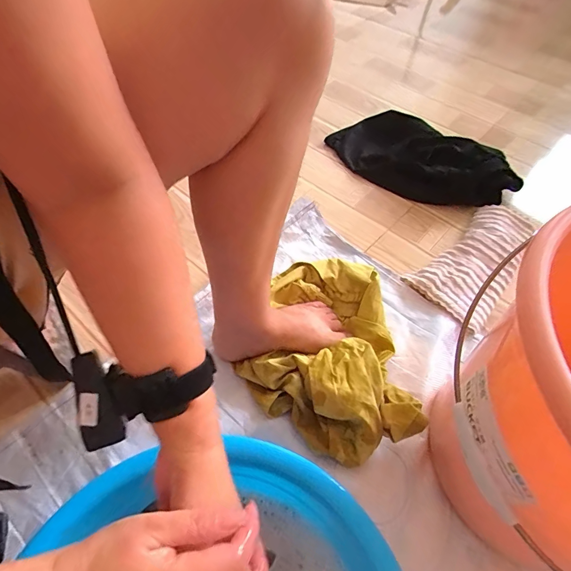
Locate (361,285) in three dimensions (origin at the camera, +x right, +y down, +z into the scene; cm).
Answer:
(11.7, 0.0, 56.9)

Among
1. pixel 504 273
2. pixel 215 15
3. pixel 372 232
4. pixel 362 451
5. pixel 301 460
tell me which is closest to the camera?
pixel 215 15

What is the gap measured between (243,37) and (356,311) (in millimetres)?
415

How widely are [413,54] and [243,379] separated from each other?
112.9 cm

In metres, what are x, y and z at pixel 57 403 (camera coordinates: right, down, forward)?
(-0.294, 0.152, 0.473)

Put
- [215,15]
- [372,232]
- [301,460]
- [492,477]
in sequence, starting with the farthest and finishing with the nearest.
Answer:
[372,232] → [301,460] → [492,477] → [215,15]

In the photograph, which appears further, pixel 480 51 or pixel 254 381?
pixel 480 51

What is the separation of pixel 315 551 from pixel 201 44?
1.511 feet

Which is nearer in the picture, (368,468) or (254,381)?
(368,468)

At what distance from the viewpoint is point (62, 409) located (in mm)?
469

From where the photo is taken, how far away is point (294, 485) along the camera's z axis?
36.9 centimetres

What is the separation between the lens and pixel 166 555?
0.226 metres

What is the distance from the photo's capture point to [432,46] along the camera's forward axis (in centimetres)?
114.2

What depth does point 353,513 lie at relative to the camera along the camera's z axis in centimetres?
34.4

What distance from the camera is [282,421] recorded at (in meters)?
0.470

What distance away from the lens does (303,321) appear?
524mm

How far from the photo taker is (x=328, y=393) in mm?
435

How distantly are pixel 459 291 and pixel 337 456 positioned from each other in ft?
1.082

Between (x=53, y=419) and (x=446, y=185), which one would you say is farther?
(x=446, y=185)

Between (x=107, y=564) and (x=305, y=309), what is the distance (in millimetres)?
383

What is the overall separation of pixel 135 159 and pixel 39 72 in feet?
0.207

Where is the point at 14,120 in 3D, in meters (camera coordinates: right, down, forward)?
(-0.133, -0.081, 0.181)

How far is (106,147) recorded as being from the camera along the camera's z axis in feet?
0.666
